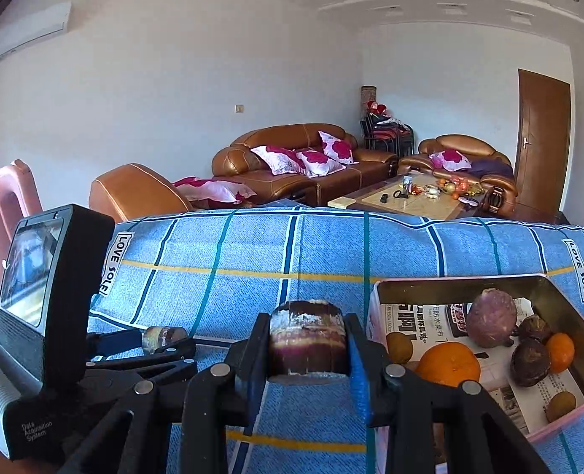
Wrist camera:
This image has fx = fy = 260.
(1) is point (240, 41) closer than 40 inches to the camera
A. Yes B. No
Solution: B
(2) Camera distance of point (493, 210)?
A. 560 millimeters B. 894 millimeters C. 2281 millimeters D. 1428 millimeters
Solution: C
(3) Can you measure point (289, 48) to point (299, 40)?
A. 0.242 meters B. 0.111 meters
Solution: A
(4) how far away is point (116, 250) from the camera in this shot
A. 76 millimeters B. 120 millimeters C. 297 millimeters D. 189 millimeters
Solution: C
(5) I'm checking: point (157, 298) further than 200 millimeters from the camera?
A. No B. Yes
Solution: B
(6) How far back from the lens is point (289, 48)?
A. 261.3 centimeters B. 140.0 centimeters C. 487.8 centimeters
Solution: A
